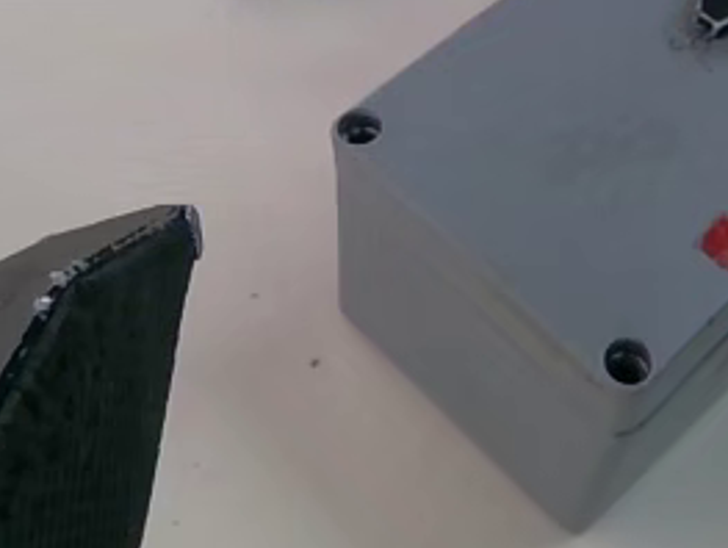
Query: How far into the scene is the lid at <621, 145>, counting from the camera? Round it.
Result: Roughly 18cm.
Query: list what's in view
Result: A grey box with recessed corner holes and a bit of red on top, part of a dark hex-shaped thing at the top right, and a dark gripper finger at the left.
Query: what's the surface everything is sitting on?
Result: plain off-white surface with a few dark specks
Query: Distance from camera: which is greater, the point at <471, 339> or the point at <660, 372>?
Result: The point at <471, 339> is further away.
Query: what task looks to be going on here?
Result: The gripper is near the grey box, maybe to work on it or pick it up, but the exact task isn't clear from this frame.
Query: How much more distant from the viewpoint is the point at <494, 34> than the point at <26, 419>? Round it.
Result: 12cm.
